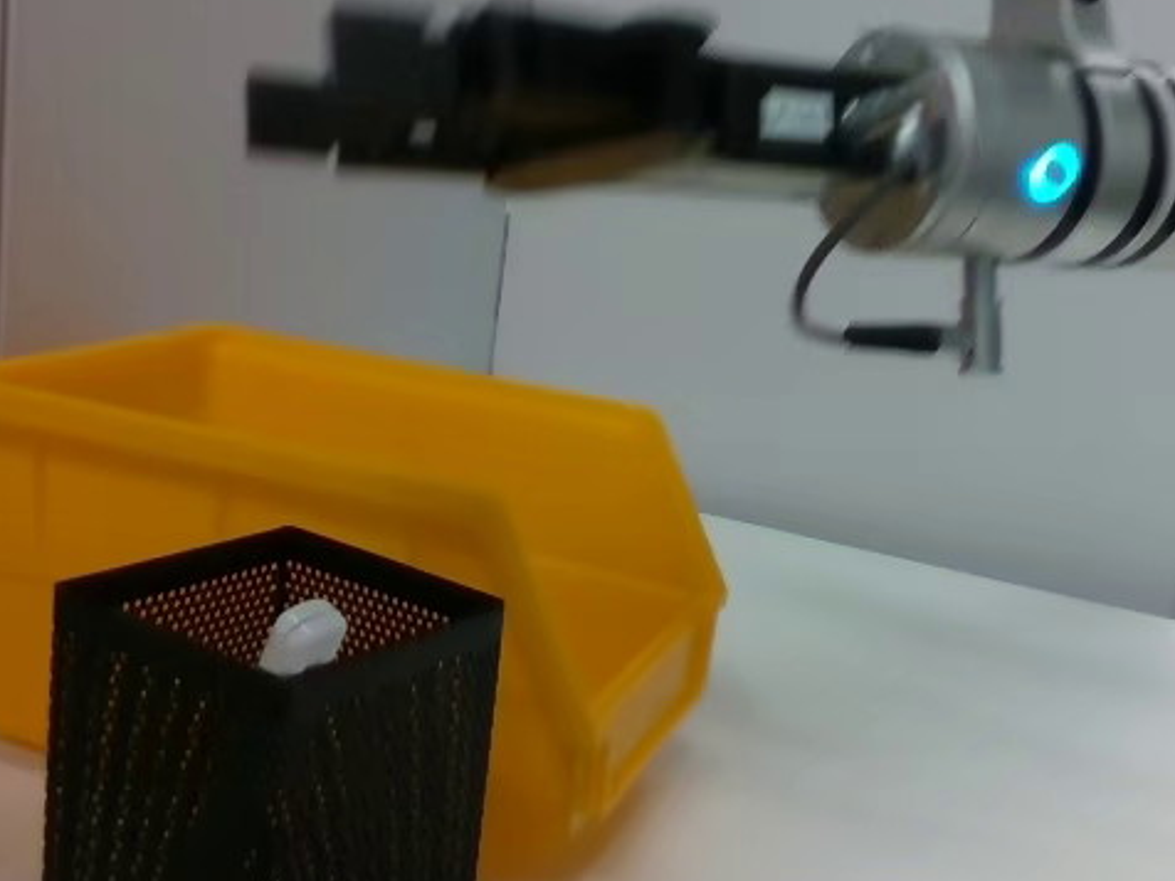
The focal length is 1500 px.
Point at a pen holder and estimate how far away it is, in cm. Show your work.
Location: (280, 832)
Opposite edges: (48, 773), (485, 788)
Apparent size = sqrt((485 - 48)^2 + (788 - 773)^2) = 437 px
Actual size ≈ 9.6 cm
Distance from the camera = focal length * actual size / apparent size = 1500 * 9.6 / 437 = 33.0 cm
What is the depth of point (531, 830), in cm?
42.2
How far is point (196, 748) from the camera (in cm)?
30.5
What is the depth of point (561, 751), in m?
0.410
